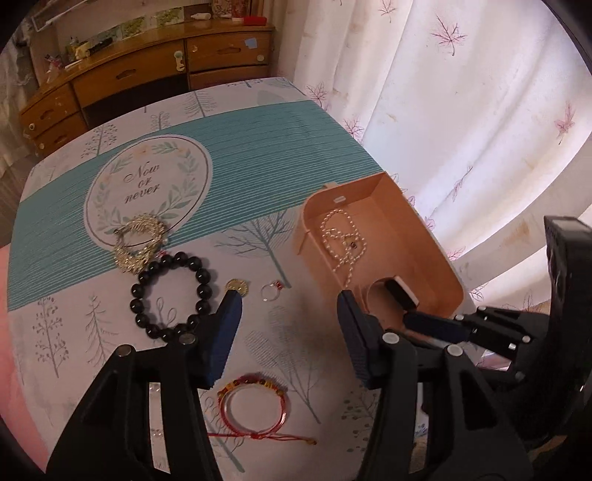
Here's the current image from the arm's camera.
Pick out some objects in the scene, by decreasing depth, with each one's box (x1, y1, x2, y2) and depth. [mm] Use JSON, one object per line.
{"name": "orange plastic box", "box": [294, 172, 464, 332], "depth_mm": 261}
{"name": "pearl necklace", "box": [320, 209, 367, 288], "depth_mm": 251}
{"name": "black bead bracelet", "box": [130, 252, 213, 342], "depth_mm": 198}
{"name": "gold bracelet", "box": [113, 214, 168, 274], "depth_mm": 195}

